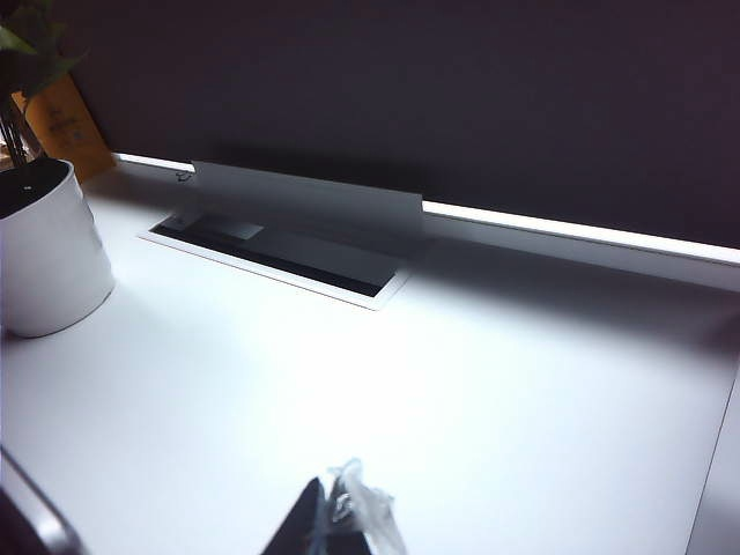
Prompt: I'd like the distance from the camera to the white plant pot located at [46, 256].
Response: 19.7 in

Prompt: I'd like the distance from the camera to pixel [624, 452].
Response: 12.7 in

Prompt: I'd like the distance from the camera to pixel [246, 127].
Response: 26.6 in

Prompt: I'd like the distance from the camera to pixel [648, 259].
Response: 18.1 in

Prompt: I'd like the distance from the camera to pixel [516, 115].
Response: 17.9 in

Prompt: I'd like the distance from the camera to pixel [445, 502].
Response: 12.6 in

